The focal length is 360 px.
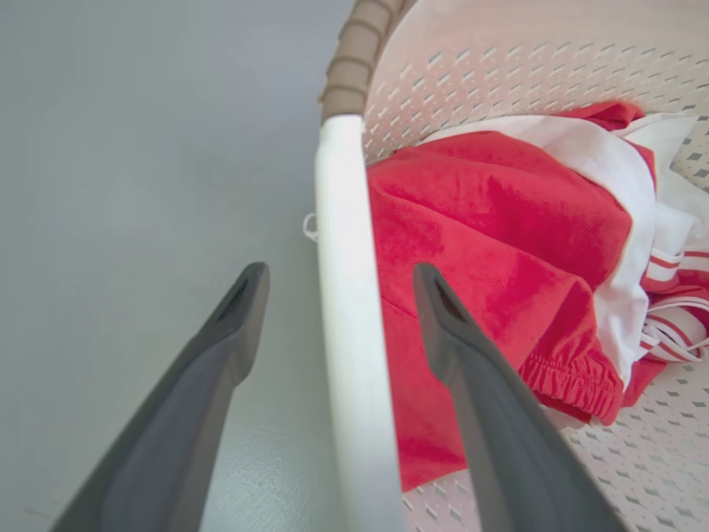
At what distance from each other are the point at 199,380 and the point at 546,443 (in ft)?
0.197

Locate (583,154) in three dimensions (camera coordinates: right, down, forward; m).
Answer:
(0.104, -0.051, 0.167)

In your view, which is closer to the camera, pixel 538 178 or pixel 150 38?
pixel 538 178

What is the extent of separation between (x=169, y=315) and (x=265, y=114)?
13.0 cm

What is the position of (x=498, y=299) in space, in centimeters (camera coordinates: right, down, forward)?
(5.6, 1.3, 14.6)

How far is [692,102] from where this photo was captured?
7.48 inches

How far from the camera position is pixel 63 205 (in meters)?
0.180

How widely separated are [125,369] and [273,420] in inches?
3.52

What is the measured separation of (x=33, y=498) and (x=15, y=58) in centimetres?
24.2

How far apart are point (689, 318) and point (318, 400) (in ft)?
0.711

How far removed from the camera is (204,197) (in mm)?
200

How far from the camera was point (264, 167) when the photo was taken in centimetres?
20.9

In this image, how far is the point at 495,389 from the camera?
66mm

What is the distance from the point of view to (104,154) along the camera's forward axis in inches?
7.30

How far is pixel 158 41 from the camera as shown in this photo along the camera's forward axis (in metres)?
0.192

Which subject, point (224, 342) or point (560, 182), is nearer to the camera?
point (224, 342)

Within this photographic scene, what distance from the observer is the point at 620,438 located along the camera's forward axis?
19.6 cm

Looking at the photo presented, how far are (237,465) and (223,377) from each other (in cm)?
17.5

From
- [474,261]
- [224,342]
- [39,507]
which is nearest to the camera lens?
[224,342]

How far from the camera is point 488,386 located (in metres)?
0.067

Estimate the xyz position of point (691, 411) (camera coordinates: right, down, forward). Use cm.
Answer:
(18.1, 7.8, 19.8)

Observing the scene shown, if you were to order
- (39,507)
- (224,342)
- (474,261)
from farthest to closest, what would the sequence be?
1. (39,507)
2. (474,261)
3. (224,342)
